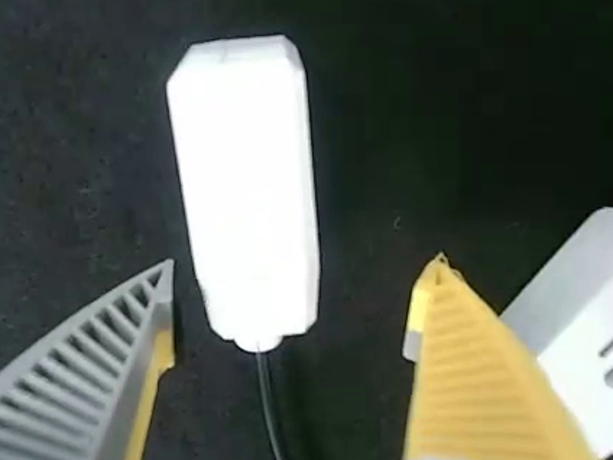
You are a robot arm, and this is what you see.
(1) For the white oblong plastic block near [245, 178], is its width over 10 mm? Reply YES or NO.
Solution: YES.
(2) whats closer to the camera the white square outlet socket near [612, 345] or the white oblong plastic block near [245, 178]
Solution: The white oblong plastic block is nearer.
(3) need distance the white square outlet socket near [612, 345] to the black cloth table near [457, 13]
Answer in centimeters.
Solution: Straight line: 7.0 cm.
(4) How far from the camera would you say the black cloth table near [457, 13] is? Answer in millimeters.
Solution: It's about 123 mm away.
